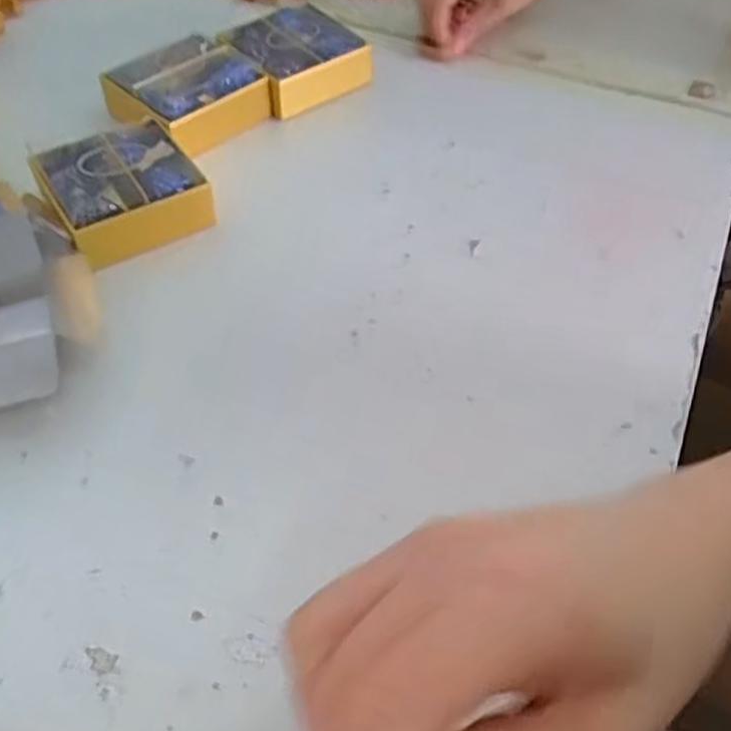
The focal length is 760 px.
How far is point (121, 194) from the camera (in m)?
0.462
